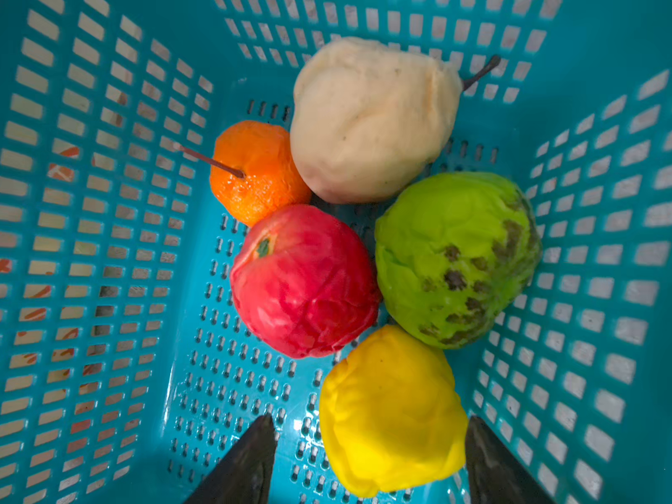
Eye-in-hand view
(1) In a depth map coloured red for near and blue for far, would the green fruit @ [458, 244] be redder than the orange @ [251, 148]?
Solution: yes
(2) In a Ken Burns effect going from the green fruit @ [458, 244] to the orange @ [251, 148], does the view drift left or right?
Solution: left
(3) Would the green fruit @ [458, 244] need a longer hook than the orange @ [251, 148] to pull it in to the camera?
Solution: no
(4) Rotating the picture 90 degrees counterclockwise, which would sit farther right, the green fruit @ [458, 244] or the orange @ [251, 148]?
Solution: the green fruit
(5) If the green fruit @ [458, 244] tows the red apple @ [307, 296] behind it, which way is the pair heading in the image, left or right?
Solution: right
